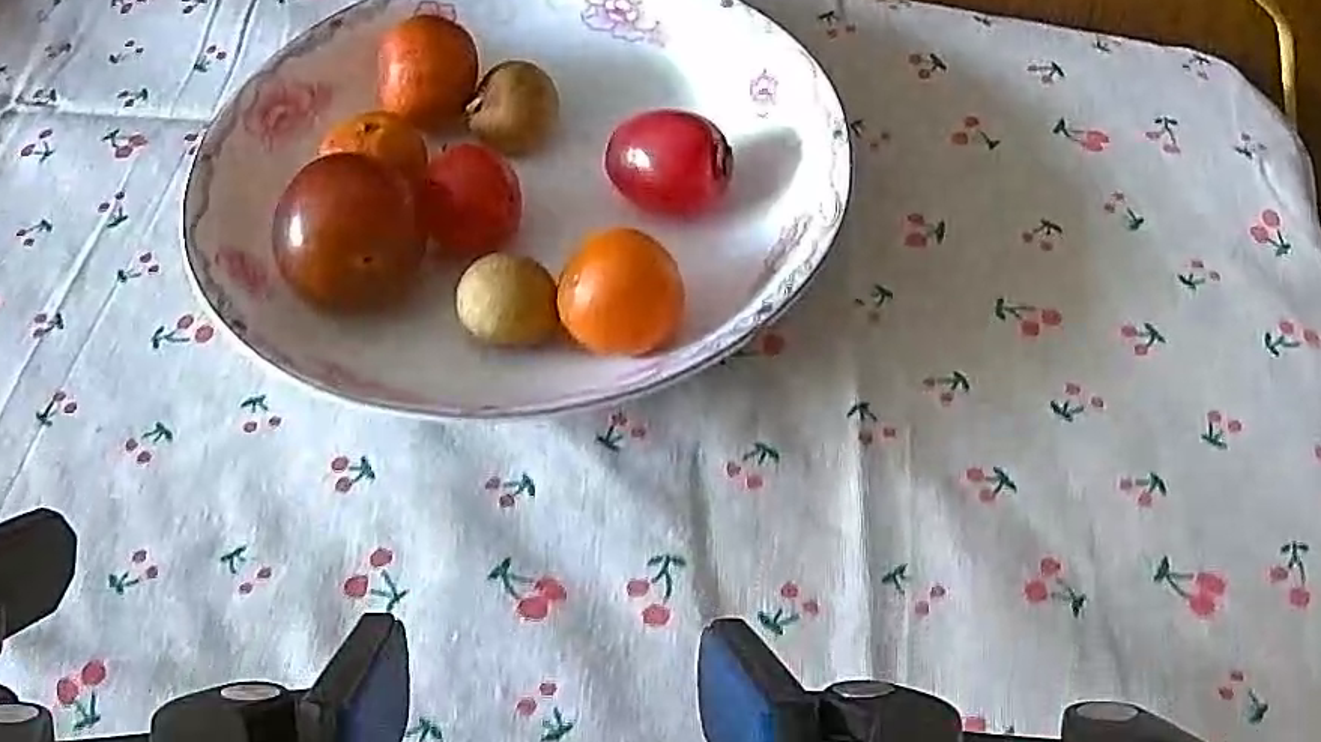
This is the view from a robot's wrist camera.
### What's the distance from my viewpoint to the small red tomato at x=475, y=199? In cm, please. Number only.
29.2

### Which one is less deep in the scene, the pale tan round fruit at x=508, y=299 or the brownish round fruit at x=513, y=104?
pale tan round fruit

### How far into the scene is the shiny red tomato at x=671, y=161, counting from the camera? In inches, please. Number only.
11.4

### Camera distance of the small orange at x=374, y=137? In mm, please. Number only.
305

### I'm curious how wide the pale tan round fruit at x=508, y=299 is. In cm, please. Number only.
2.5

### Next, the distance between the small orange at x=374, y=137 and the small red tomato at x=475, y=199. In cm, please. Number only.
3.8

